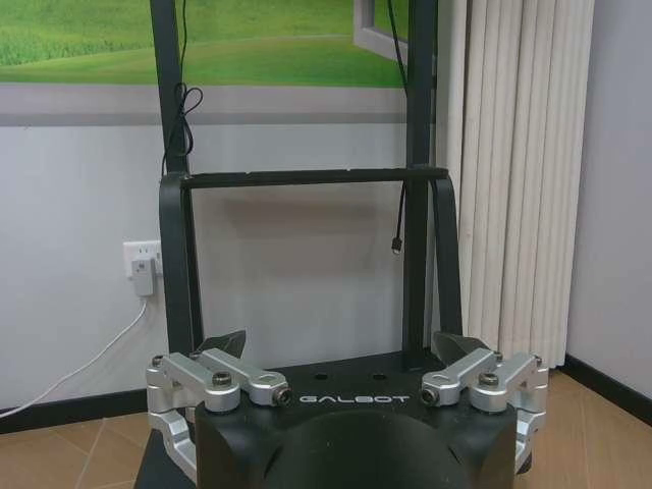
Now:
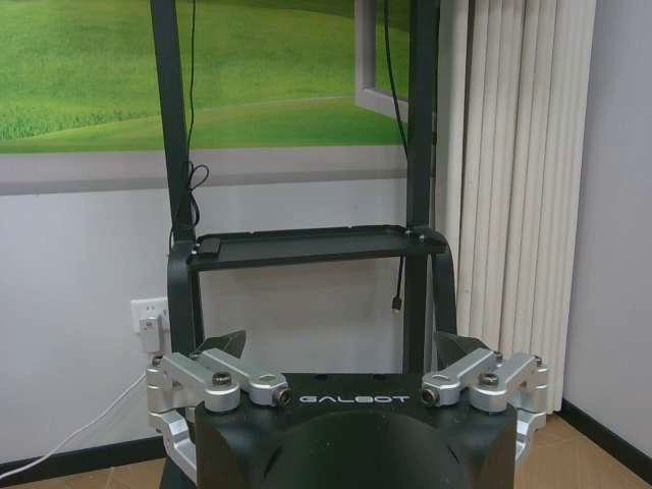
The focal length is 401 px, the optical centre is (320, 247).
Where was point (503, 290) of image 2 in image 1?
[506, 237]
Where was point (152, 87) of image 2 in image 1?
[145, 17]
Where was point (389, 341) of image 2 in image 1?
[389, 294]
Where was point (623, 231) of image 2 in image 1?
[629, 171]
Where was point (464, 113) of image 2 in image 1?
[464, 49]
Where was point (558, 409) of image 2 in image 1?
[561, 363]
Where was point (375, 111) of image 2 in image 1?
[374, 52]
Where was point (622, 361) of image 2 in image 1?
[628, 306]
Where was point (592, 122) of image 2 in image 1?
[596, 63]
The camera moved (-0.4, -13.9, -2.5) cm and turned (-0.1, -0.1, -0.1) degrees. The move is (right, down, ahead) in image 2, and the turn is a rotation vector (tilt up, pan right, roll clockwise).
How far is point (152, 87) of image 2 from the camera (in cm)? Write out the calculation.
In image 1: (145, 17)
Lens distortion: small
Corrected for the turn = (145, 17) rotated by (0.1, 0.1, 0.1) degrees = (146, 16)
Disparity in y = 16 − 87 = -71 px
Pixels from centre = 16 − 247 = -231 px
Depth = (focal length × move down − pixels from centre × move ahead) / disparity = (401 × (-13.9) − (-231) × (-2.5)) / (-71) = (-5573.9 − 577.5) / (-71) = -6151.4 / (-71) = 86.6 cm
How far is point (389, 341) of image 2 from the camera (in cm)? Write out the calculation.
In image 1: (389, 294)
Lens distortion: small
Corrected for the turn = (389, 294) rotated by (0.1, 0.1, 0.1) degrees = (390, 293)
Disparity in y = 293 − 341 = -48 px
Pixels from centre = 293 − 247 = 46 px
Depth = (focal length × move down − pixels from centre × move ahead) / disparity = (401 × (-13.9) − 46 × (-2.5)) / (-48) = (-5573.9 − (-115)) / (-48) = -5458.9 / (-48) = 113.7 cm
